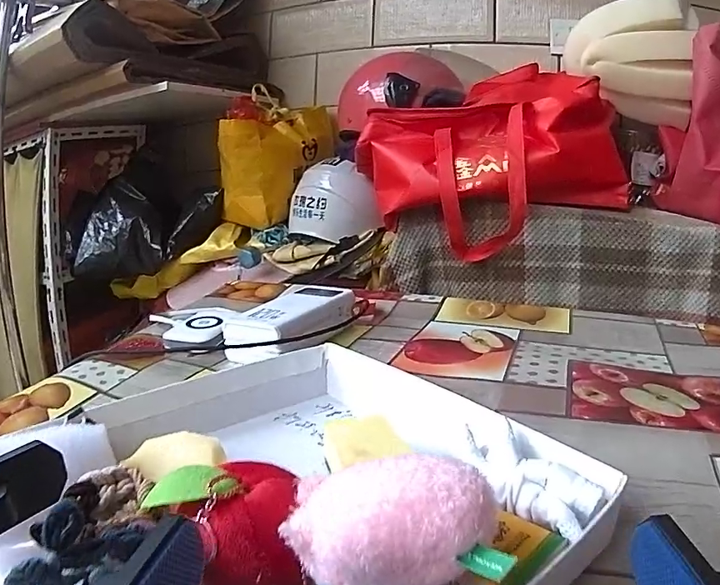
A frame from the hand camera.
Depth of the spot at pixel <644, 560> from the viewer? No need to be exact.

0.09 meters

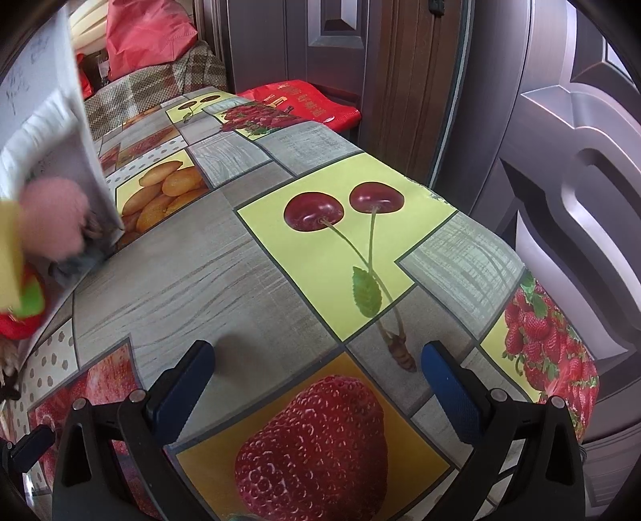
Depth of the spot at pixel <377, 361> from the viewer? No need to be exact.

0.11 meters

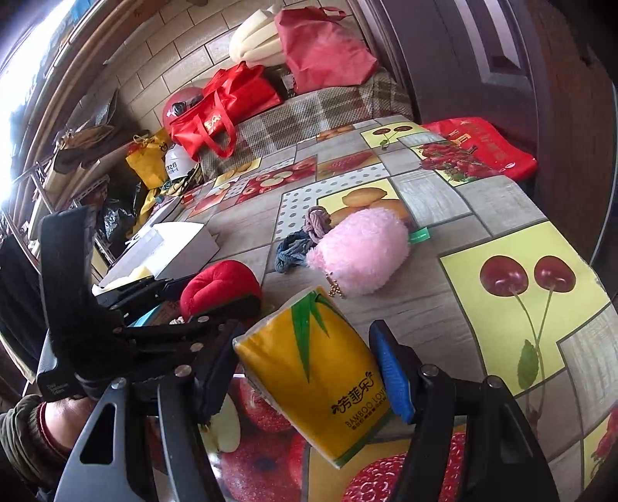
Depth of the spot at pixel <320, 426> from the viewer? No need to be exact.

0.08 meters

